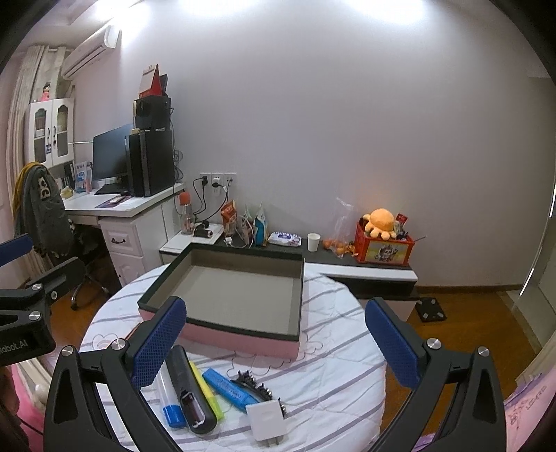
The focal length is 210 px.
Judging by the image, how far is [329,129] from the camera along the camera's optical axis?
107.2 cm

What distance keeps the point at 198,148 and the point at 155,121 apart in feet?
1.148

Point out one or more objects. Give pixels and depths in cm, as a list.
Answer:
- table [330,393]: 23.9 cm

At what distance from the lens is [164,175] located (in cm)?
113.9

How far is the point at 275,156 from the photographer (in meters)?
1.186

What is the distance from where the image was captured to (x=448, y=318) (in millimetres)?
1138

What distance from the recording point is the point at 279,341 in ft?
0.930

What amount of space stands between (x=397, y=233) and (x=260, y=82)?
1.182m

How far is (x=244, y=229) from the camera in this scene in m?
1.260

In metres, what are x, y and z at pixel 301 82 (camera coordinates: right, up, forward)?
(0.154, 0.879, 0.976)

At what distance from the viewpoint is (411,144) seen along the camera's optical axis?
1010mm

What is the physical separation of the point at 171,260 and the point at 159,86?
1042 mm

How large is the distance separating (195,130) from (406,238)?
1444 millimetres

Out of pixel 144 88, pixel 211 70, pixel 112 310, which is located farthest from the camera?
pixel 211 70

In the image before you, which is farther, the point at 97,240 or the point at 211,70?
the point at 97,240

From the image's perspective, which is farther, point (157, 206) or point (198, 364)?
point (157, 206)

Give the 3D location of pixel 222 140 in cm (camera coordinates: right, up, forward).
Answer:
(-31.2, 59.5, 118.3)

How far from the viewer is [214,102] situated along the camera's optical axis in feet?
3.546
